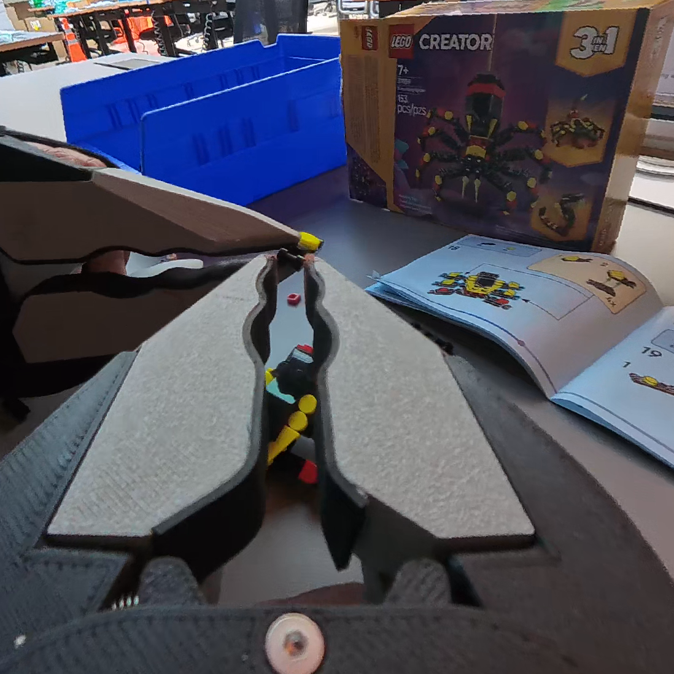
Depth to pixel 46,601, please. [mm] Close to 56mm.
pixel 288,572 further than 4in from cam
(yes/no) yes
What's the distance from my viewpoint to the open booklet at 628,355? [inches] Roughly 9.9in from the viewpoint.
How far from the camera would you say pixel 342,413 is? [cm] It's 8.4cm away.
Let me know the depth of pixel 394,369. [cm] Maybe 9.4cm.
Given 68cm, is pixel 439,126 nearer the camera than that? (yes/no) yes
